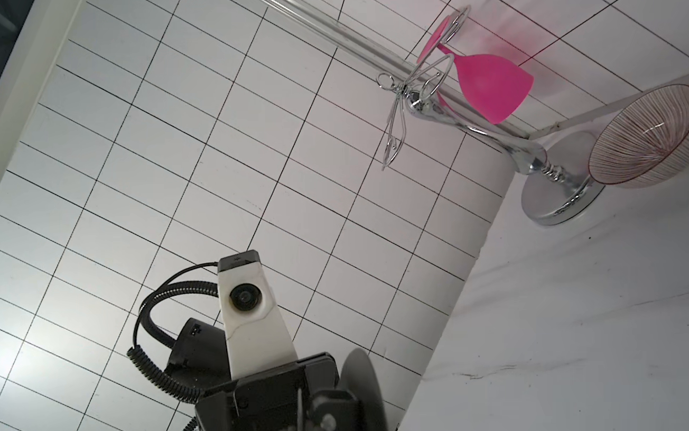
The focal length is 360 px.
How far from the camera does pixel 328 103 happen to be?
0.78 meters

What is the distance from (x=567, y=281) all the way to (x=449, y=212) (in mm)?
325

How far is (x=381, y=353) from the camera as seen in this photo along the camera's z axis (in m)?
0.78

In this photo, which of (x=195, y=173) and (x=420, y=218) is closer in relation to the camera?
(x=195, y=173)

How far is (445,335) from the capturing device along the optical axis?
732 mm

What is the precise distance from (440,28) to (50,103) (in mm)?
744

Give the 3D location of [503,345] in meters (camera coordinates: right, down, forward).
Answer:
(0.244, 0.190, 0.575)

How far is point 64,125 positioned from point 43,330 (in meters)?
0.39

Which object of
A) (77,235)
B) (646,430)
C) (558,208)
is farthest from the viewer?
(77,235)

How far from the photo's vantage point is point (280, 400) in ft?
0.70

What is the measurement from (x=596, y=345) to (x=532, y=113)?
1.507 feet

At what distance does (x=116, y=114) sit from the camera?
0.69m

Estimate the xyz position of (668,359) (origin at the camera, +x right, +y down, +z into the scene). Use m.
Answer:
(0.309, 0.131, 0.374)

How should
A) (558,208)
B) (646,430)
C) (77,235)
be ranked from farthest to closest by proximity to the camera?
1. (77,235)
2. (558,208)
3. (646,430)

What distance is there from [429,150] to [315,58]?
1.010 ft

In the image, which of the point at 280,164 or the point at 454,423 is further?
the point at 280,164

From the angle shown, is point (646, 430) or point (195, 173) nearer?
point (646, 430)

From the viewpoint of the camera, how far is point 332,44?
78.9cm

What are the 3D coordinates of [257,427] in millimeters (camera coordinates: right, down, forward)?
(-53, 119, 200)

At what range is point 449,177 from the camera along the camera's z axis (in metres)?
0.83

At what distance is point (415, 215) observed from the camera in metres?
0.81

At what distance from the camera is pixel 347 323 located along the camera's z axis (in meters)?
0.77

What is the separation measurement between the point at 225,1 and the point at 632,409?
2.893 feet
